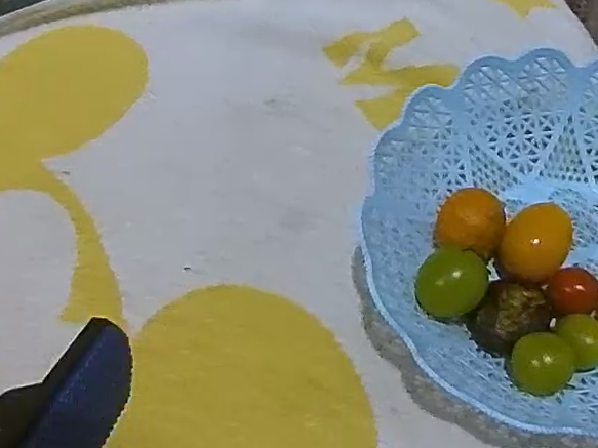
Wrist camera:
Which of these two is further from the camera: the blue lattice basket, the round green tomato at 449,284?
[A] the round green tomato
[B] the blue lattice basket
B
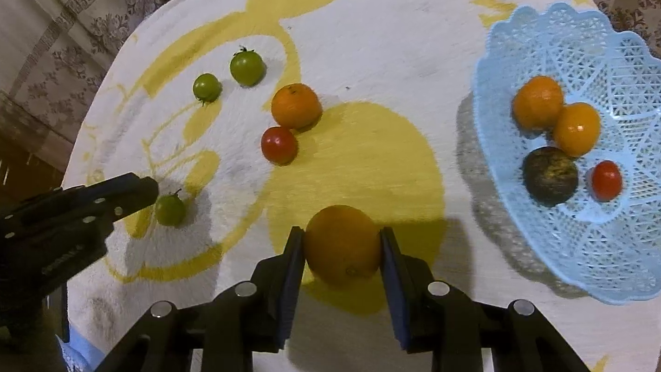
Which of these two is further from the camera: the orange at 540,100, the red tomato at 279,146?
[A] the red tomato
[B] the orange
A
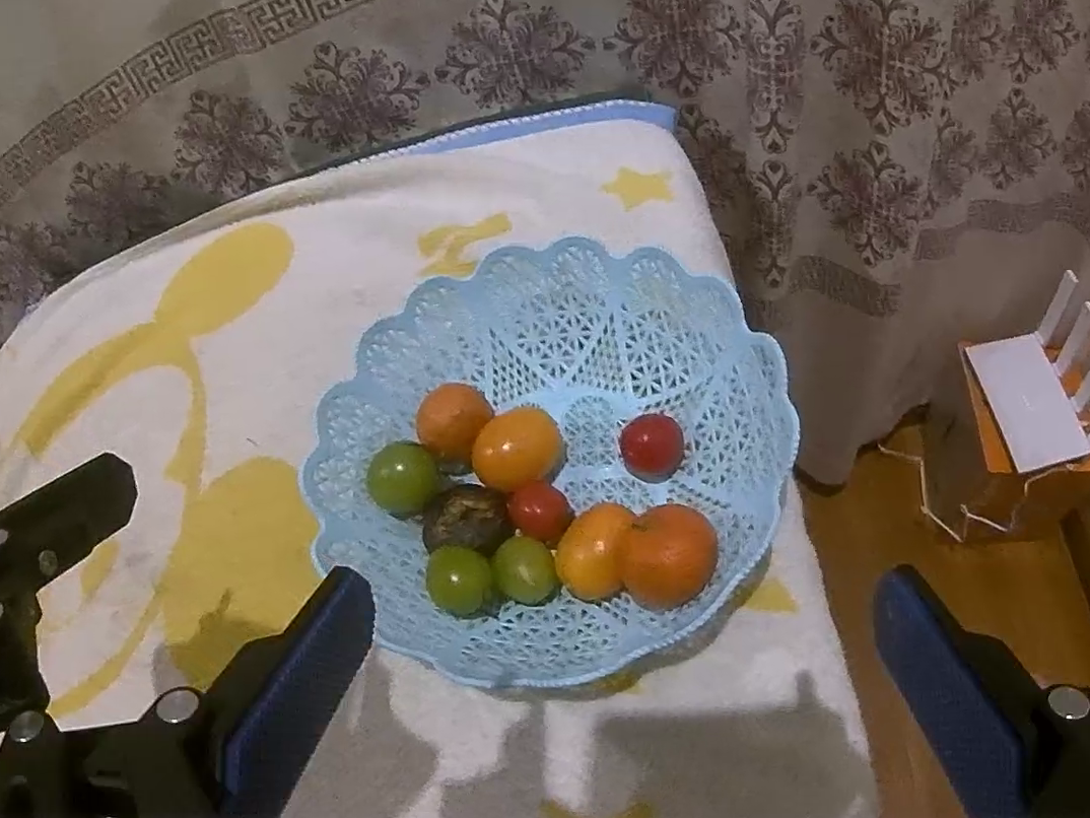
Which of these two is further from the camera: the red tomato at 650,446, the light blue lattice basket?
[A] the red tomato
[B] the light blue lattice basket
B
